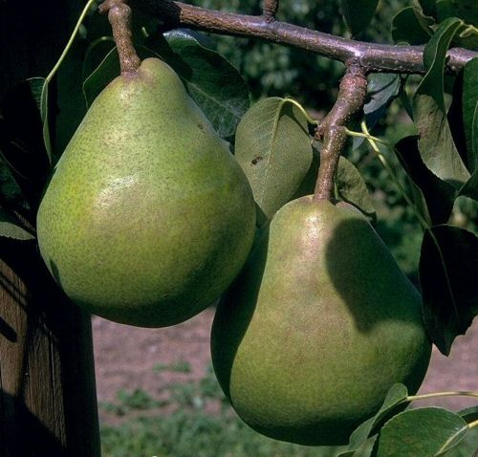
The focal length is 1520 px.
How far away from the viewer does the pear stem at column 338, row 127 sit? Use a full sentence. Seen from the camera, the pear stem at column 338, row 127 lies at a depth of 57.6 cm.
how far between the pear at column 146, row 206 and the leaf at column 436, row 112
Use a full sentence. A string stretched from the pear at column 146, row 206 to the leaf at column 436, row 112 would measure 10.9 cm.
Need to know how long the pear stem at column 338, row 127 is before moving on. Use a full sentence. At its longest, the pear stem at column 338, row 127 measures roughly 5.4 cm.
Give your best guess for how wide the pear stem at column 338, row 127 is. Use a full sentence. To grasp the pear stem at column 338, row 127, the gripper must open about 1.0 cm.
